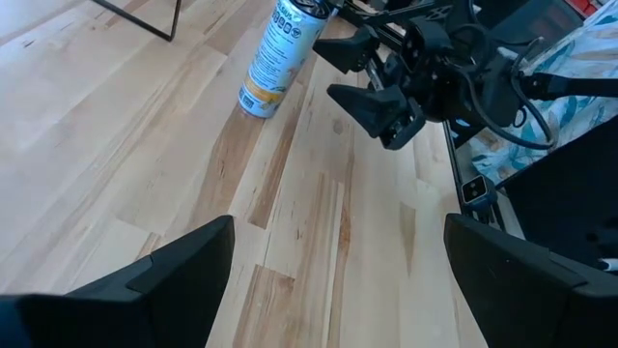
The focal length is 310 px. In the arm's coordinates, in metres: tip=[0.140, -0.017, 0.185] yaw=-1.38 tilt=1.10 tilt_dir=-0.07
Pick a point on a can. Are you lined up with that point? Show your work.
Can: pixel (299, 18)
Spot straight below the gripper: (208, 346)
Gap right in the picture ≈ 0.001 m
Gap up in the picture ≈ 0.272 m
Picture right, in the arm's axes = (cos(yaw), sin(yaw)) = (cos(-1.38), sin(-1.38)) = (0.190, -0.982)
Picture up, in the arm's axes = (-sin(yaw), cos(yaw)) = (0.982, 0.190)
Move = gap right * picture right + gap up * picture up = 0.001 * (0.190, -0.982) + 0.272 * (0.982, 0.190) = (0.267, 0.051) m
New position = tip + move = (0.140, -0.017) + (0.267, 0.051) = (0.407, 0.034) m
Distance to move = sqrt(0.267^2 + 0.051^2) = 0.272 m
Lined up (within 0.02 m)? 0.272 >= 0.02, so no
